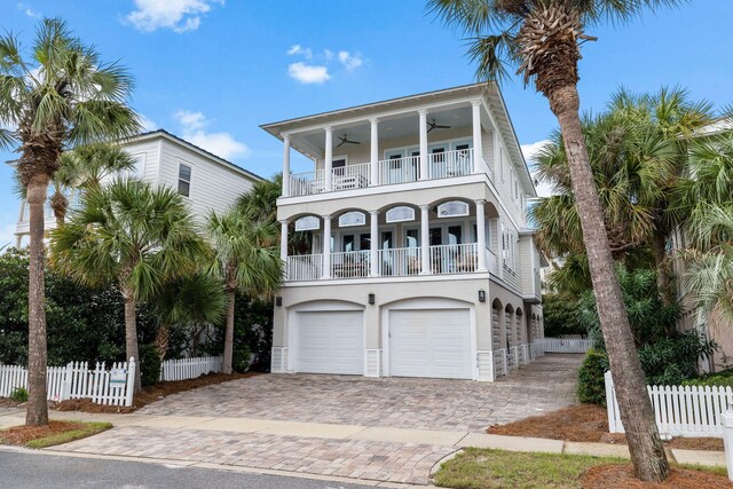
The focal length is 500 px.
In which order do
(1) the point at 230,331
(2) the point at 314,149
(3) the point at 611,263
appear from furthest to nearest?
(2) the point at 314,149
(1) the point at 230,331
(3) the point at 611,263

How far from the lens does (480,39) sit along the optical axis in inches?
367

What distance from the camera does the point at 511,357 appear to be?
66.1 feet

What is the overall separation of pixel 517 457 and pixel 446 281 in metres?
10.0

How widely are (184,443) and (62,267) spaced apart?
6.44 metres

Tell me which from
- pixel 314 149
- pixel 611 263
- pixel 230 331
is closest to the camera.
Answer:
pixel 611 263

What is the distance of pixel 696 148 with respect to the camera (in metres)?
9.68

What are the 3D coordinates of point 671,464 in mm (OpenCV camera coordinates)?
(3899, 2809, 6336)

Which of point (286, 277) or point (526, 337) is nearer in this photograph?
point (286, 277)

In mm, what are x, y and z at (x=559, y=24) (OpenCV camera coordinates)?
(2798, -3188, 7191)

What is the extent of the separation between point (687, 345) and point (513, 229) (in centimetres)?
1409

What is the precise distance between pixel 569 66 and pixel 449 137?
13110 millimetres

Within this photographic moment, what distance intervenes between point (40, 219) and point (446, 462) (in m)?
8.81

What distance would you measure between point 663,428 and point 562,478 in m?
3.55

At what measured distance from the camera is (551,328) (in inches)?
1496

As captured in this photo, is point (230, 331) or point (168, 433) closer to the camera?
point (168, 433)

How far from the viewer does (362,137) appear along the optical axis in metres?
21.2

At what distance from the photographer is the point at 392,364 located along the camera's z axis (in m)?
17.3

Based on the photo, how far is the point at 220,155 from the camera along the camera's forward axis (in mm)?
22656

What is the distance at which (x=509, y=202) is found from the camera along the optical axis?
22.6 metres

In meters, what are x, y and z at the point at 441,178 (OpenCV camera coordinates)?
(2.64, -2.34, 17.47)

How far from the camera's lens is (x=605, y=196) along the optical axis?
36.3ft

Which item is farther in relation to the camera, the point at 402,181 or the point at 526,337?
the point at 526,337
